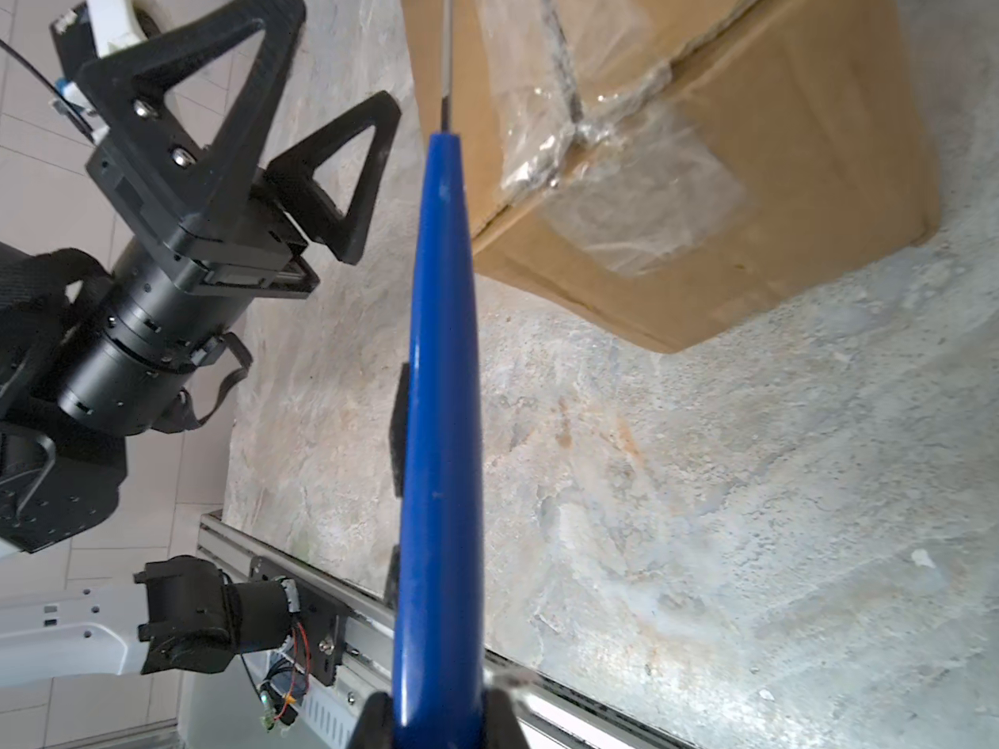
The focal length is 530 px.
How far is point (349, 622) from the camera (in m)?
0.48
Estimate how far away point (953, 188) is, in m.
0.21
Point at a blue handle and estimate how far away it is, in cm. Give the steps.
Position in the image: (440, 643)
Edge pixels: (404, 494), (480, 495)
Apparent size = √((480 - 404)² + (495 - 494)²) = 76 px
Real size ≈ 1.2 cm
Depth = focal length · real size / apparent size = 530 · 1.2 / 76 = 8.4 cm
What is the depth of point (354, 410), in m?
0.52
